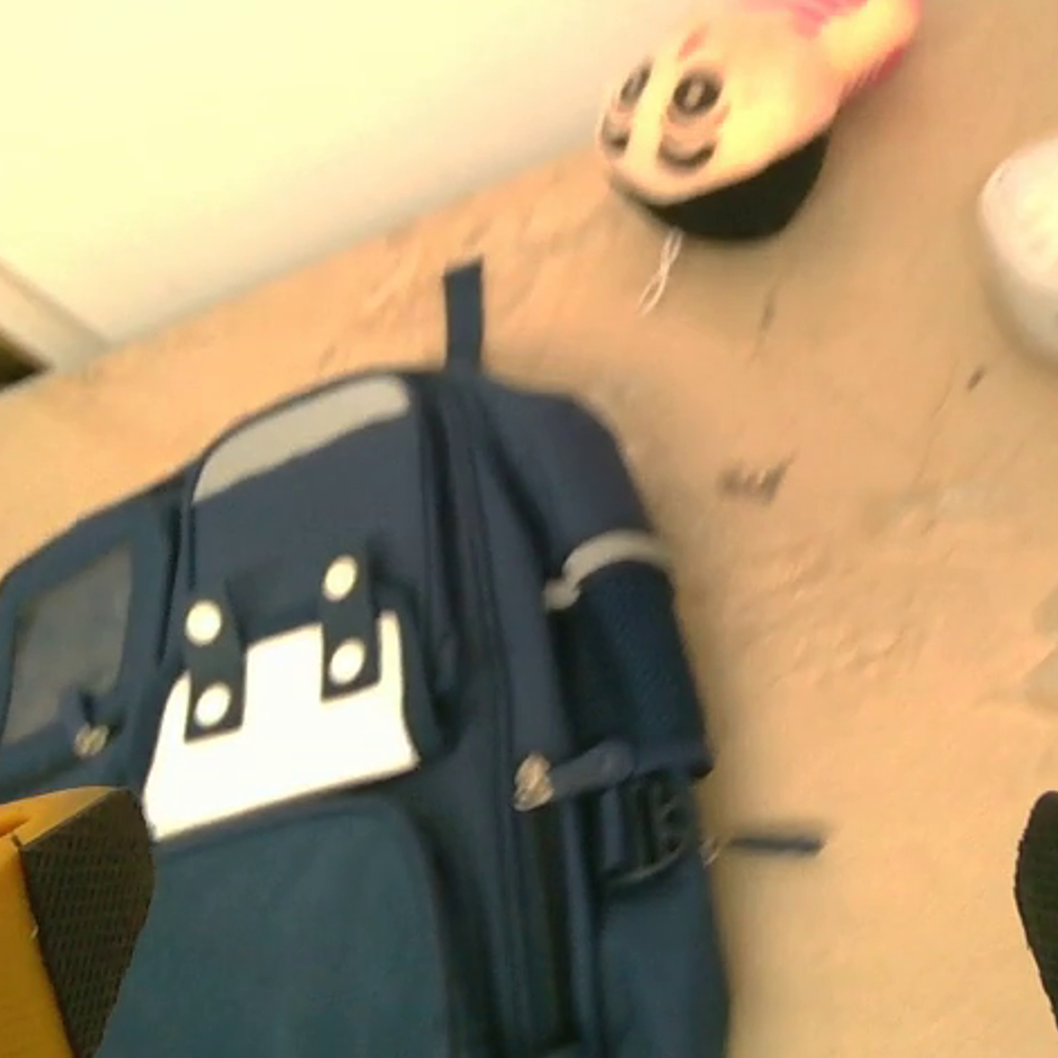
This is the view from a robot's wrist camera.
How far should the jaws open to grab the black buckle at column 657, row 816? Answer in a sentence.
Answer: That'd be about 1.0 inches.
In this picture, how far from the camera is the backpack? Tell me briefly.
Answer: Looks like 12.3 inches.
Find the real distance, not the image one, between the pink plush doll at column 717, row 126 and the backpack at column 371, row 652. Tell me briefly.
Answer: Roughly 10.3 inches.
